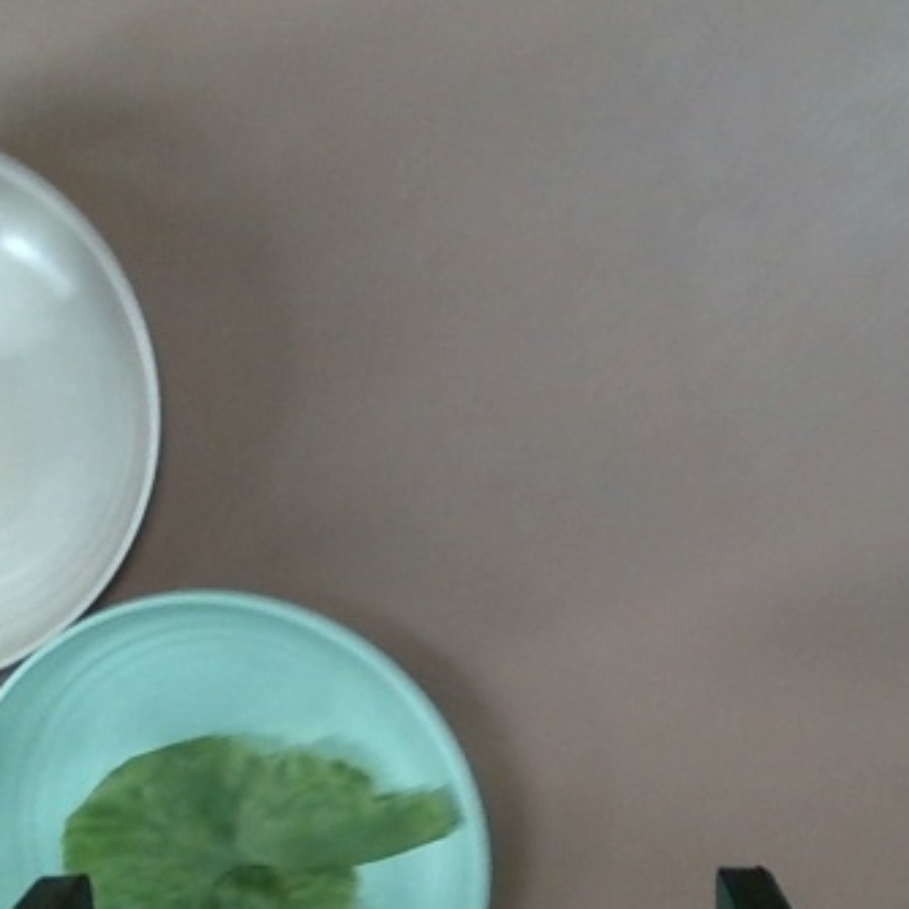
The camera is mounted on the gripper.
- If the cream plate seen at (31,387) is the target, which direction of camera turn would worsen the aim, right or left?
- right
- To measure how far the leaf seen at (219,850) is from the gripper, holding the tape's zero end at the gripper, which way would the tape run as seen from the camera, right or left?
- left
